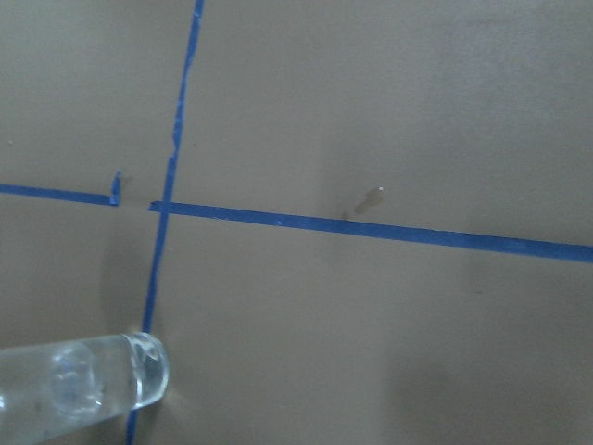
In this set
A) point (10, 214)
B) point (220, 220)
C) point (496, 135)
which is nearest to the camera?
point (496, 135)

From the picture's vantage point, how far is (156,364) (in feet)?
1.160

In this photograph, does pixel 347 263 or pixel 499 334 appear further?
pixel 347 263

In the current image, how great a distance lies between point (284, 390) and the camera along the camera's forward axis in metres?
0.323

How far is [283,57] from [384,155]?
0.401 ft

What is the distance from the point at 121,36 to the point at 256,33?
0.155 meters

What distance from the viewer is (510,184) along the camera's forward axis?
0.280 meters

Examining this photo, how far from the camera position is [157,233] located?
0.384 m

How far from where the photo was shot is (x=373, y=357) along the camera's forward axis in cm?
30.1

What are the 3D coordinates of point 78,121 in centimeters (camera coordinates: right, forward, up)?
(-22.5, 43.8, 10.2)

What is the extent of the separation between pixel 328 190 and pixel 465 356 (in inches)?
5.86

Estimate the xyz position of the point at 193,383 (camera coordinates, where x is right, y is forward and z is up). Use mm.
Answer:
(-86, 354, -134)

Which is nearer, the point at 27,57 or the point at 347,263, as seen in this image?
the point at 347,263

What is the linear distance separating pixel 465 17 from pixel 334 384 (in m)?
0.278

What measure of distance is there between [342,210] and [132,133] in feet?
0.730

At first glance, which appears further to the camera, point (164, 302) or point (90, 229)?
point (90, 229)

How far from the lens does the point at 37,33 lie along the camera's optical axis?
478 mm

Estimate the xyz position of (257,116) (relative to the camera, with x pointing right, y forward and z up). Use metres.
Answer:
(-0.034, 0.359, 0.088)

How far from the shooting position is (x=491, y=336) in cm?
27.4

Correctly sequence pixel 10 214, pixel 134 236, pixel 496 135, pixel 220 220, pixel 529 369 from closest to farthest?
1. pixel 529 369
2. pixel 496 135
3. pixel 220 220
4. pixel 134 236
5. pixel 10 214

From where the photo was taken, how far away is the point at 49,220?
0.439 m

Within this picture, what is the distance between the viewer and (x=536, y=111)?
27.9 centimetres

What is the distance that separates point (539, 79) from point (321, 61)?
0.157 m
